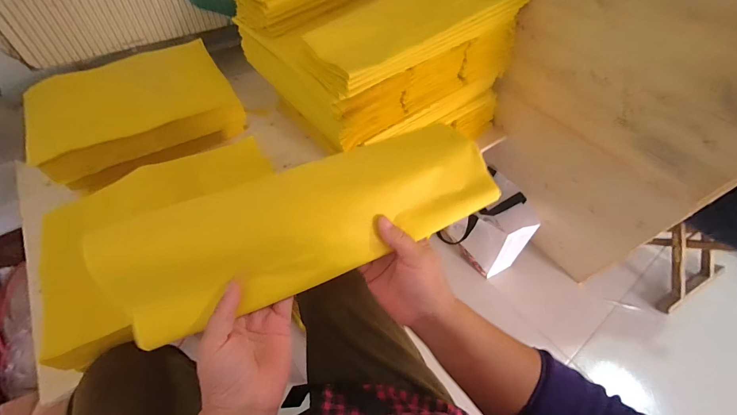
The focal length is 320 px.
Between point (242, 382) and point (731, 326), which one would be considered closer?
point (242, 382)

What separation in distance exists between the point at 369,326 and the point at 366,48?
401 millimetres

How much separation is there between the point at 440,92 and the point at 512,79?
0.664ft

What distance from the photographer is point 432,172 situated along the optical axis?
32.3cm

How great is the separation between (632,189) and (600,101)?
19.2cm

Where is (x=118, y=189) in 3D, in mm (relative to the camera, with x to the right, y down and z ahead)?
(-429, -32, 545)

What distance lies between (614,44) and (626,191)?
297 mm

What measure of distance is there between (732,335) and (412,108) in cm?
147.4

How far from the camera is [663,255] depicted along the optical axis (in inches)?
42.56

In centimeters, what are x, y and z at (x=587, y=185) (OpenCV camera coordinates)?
(49.1, -4.8, 71.1)

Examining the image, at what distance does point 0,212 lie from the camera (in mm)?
946

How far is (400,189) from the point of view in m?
0.32

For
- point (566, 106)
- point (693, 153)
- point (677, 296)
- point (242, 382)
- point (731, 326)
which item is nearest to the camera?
point (242, 382)

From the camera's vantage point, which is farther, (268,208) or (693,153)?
(693,153)

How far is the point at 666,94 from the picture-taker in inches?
18.06

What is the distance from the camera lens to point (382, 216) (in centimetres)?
30.9

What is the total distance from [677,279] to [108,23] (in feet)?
5.60

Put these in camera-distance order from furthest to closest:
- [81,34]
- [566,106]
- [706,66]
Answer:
[81,34]
[566,106]
[706,66]

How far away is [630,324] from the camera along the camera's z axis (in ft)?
3.21

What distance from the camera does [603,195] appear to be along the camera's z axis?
0.69 m

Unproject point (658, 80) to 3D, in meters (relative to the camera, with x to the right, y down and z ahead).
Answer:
(0.417, -0.182, 0.455)

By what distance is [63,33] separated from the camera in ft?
2.30

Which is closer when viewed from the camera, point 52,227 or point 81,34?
point 52,227
